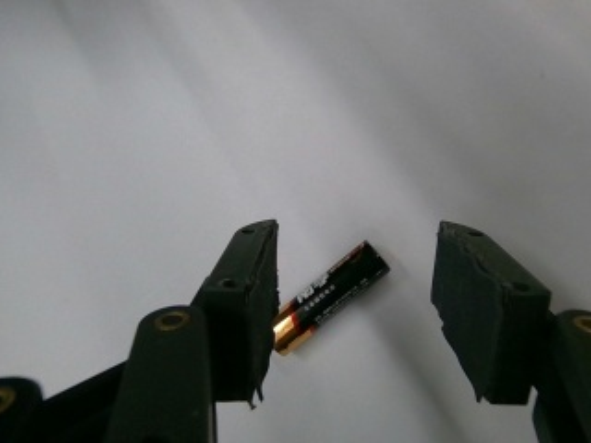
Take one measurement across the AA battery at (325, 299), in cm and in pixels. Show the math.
Physical size ≈ 1.2 cm
Edges: (312, 284), (335, 311)
Apparent size = sqrt((335 - 312)^2 + (311 - 284)^2) = 35 px
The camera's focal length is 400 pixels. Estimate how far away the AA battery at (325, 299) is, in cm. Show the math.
Distance from the camera = focal length * physical size / apparent size = 400 * 1.2 / 35 = 13.7 cm
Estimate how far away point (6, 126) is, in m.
0.208
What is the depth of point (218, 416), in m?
0.148
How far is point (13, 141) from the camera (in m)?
0.204
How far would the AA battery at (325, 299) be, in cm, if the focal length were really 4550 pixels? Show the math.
Distance from the camera = focal length * physical size / apparent size = 4550 * 1.2 / 35 = 156.0 cm
